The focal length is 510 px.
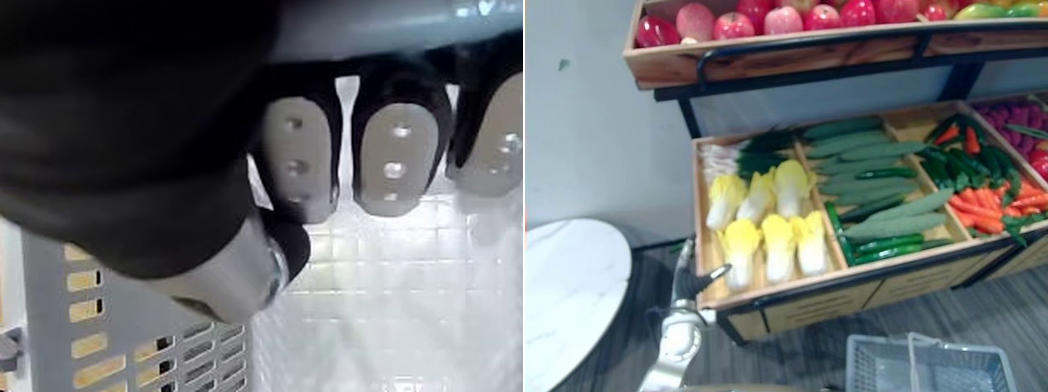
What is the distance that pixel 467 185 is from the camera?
0.095m

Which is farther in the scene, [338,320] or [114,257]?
[338,320]

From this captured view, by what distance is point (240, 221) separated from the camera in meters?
0.080

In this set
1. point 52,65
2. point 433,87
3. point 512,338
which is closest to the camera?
point 52,65

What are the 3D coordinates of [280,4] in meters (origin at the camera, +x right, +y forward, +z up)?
(0.003, 0.067, 0.024)

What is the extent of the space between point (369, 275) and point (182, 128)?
0.324 m

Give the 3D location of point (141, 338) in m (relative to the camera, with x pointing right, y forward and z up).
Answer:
(-0.066, 0.285, -0.079)

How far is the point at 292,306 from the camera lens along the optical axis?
383 millimetres

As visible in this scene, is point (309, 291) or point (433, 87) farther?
point (309, 291)

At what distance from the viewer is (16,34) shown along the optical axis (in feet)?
0.159

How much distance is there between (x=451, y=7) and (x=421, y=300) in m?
0.315

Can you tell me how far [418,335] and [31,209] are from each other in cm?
33.3

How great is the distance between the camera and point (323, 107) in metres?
0.076

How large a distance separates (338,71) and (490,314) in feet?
1.026

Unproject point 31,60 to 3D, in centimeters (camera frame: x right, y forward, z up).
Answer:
(-2.1, 5.0, 1.2)

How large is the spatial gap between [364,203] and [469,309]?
11.22 inches

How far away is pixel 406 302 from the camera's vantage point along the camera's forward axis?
14.01 inches

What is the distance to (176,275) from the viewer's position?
82 millimetres

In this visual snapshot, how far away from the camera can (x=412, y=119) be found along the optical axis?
0.074 m

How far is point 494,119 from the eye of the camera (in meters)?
0.074

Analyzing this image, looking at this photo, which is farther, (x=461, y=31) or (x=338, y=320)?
(x=338, y=320)

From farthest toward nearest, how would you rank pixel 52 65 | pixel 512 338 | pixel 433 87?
pixel 512 338
pixel 433 87
pixel 52 65
